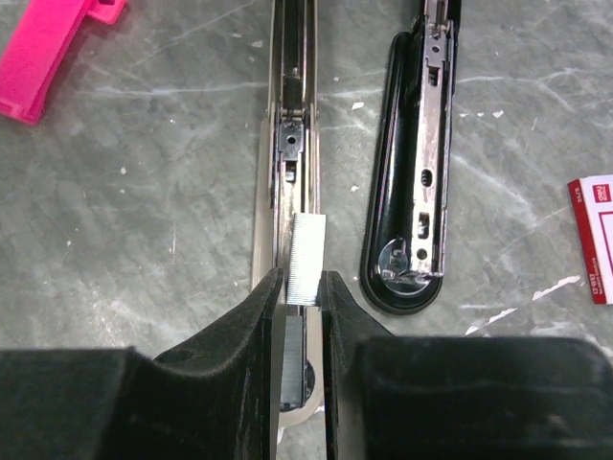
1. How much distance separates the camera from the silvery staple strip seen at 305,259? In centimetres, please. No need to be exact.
15 cm
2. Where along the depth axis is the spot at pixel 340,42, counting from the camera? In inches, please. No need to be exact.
9 in
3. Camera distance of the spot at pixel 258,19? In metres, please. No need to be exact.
0.24 m
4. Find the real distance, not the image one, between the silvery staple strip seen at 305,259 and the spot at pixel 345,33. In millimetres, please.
156 mm
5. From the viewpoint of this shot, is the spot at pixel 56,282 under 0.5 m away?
yep
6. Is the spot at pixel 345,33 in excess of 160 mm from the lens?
yep
